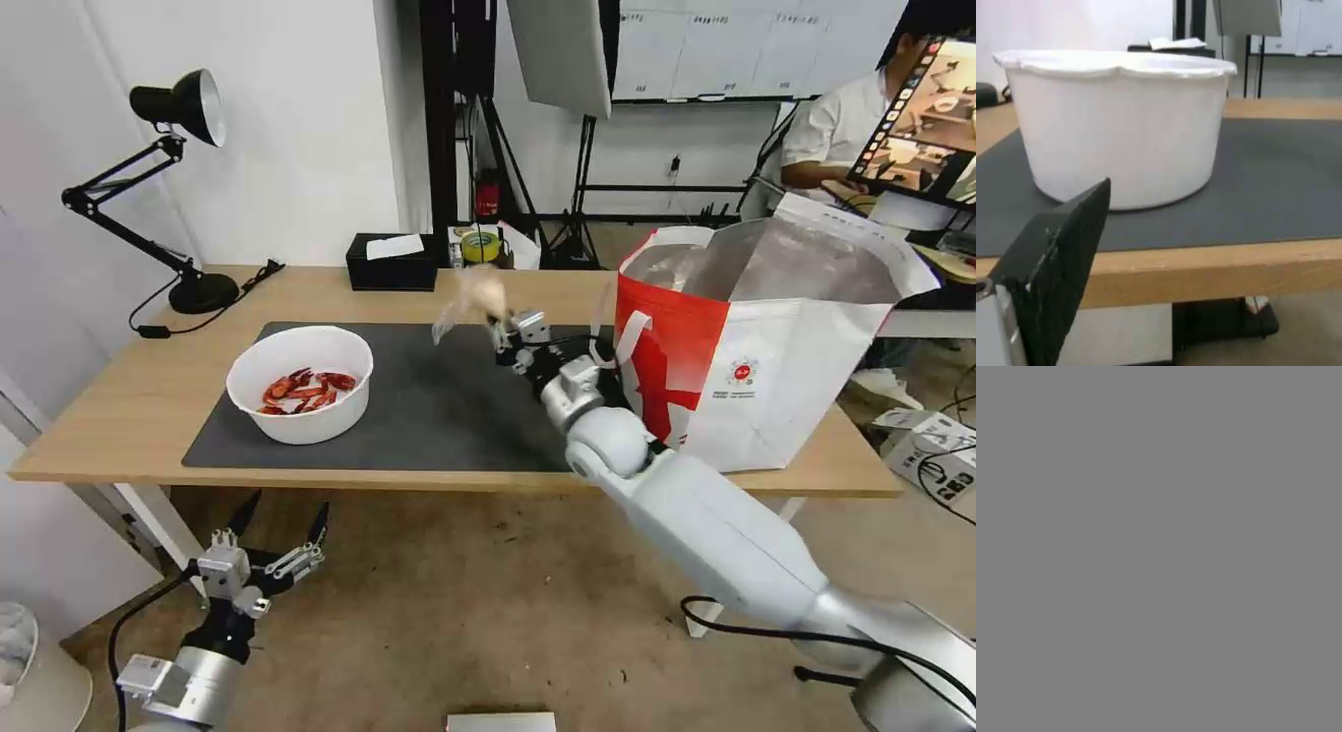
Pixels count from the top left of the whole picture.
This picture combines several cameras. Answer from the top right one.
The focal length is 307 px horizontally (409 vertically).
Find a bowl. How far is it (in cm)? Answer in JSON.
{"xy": [1118, 127], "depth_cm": 23.6}
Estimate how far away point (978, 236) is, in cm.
23.6
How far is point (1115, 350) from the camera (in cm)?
105.9
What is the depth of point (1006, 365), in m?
0.060
